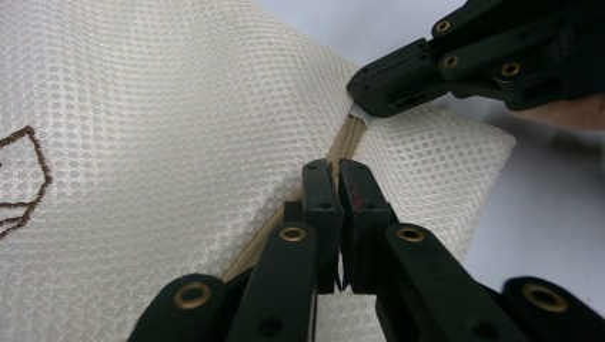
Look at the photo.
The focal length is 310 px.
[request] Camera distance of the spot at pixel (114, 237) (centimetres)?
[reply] About 10.8 centimetres
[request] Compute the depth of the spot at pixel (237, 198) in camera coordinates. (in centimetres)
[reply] About 10.5 centimetres
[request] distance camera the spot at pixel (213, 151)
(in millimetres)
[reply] About 131 millimetres
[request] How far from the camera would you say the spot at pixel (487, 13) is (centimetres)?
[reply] About 12.0 centimetres
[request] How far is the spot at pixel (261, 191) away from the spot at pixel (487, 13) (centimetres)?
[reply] About 11.1 centimetres
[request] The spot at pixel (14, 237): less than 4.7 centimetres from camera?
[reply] No
